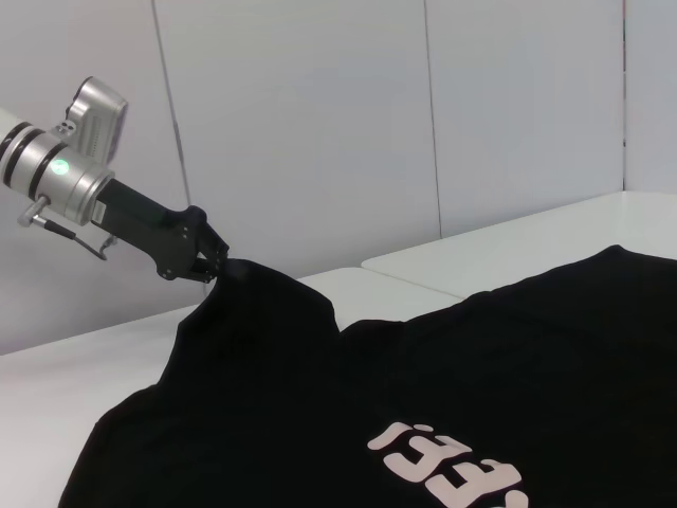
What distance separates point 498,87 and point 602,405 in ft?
2.283

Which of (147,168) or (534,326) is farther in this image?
(147,168)

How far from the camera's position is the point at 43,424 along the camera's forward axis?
20.98 inches

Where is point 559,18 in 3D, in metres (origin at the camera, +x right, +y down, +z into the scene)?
(0.351, -0.389, 1.061)

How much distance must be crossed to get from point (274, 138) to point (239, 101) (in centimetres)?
6.9

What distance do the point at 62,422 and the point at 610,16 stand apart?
1050mm

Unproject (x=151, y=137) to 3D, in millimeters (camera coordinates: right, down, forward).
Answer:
(-246, -151, 821)

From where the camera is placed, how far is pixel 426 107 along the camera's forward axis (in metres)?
0.989

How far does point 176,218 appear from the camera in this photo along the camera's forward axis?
2.013ft

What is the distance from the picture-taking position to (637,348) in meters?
0.544

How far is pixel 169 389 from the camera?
546 millimetres

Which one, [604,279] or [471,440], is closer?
[471,440]

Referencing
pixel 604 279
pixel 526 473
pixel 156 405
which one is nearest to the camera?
pixel 526 473

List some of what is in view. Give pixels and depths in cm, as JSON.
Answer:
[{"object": "pale wall", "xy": [318, 106], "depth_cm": 91.1}]

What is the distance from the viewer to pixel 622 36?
1.127 meters

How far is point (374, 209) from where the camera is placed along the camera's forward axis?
0.987 metres

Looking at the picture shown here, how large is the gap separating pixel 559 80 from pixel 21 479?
977 millimetres

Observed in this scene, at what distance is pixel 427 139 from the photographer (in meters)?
1.002
